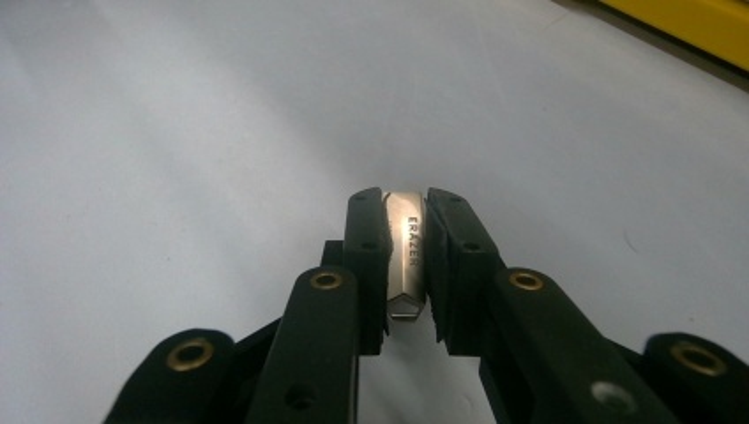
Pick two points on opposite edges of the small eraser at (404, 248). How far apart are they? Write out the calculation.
Real size: about 3.2 cm
Opposite edges: (404, 191), (404, 318)
Size in the image = 318 - 191 = 127 px
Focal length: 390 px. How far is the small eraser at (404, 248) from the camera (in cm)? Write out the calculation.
Distance from the camera = focal length * real size / size in the image = 390 * 3.2 / 127 = 9.8 cm
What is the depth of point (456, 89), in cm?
15.7
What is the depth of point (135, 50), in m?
0.170
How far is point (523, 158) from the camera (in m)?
0.139
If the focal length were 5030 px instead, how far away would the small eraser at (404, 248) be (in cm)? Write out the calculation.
Distance from the camera = focal length * real size / size in the image = 5030 * 3.2 / 127 = 126.7 cm
